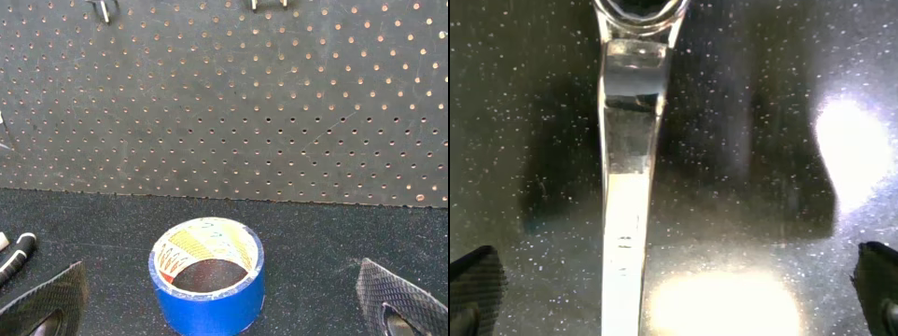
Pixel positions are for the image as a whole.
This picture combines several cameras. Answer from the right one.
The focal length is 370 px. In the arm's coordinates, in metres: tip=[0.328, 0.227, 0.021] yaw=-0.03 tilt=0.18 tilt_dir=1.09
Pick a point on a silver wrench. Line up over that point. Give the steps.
Silver wrench: pixel (628, 144)
Going straight down, the gripper lands at: (671, 241)
Error right in the picture ~ -0.010 m
Error up in the picture ~ 0.034 m
Picture right, in the arm's axes = (cos(yaw), sin(yaw)) = (cos(-0.03), sin(-0.03)) = (1.000, -0.030)
Picture up, in the arm's axes = (-sin(yaw), cos(yaw)) = (0.030, 1.000)
Move = error right * picture right + error up * picture up = -0.010 * (1.000, -0.030) + 0.034 * (0.030, 1.000) = (-0.009, 0.034) m
New position = tip + move = (0.328, 0.227) + (-0.009, 0.034) = (0.319, 0.261) m
Distance to move = sqrt((-0.009)**2 + 0.034**2) = 0.035 m
Lined up to begin with (within 0.02 m)? 0.035 >= 0.02, so no
